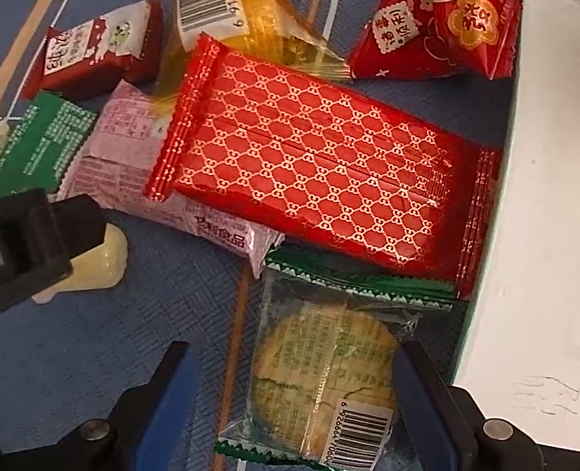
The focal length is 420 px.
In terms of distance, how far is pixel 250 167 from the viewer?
12.7 centimetres

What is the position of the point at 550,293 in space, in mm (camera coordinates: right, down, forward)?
(94, 20, 127)

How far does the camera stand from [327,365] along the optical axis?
0.402 ft

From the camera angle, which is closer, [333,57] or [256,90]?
[256,90]

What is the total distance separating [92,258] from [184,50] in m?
0.087

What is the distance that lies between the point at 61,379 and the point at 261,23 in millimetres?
178

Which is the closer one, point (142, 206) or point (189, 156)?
point (189, 156)

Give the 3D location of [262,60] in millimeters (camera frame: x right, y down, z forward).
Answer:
(-9, -60, 133)

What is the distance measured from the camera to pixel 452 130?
0.151 meters

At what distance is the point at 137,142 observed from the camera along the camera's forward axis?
0.472ft

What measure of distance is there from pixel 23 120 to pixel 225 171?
12.2 cm

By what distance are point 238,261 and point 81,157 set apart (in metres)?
0.079

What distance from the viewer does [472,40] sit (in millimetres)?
110

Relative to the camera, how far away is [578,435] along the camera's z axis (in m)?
0.113

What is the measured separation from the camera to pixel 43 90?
0.170m

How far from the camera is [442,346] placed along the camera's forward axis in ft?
0.440

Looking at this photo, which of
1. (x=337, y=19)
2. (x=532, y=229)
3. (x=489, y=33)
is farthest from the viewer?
(x=337, y=19)

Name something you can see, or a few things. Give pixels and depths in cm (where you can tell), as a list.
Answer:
- patterned red packet (316, 151): 13.1 cm
- clear round-cracker packet (323, 379)
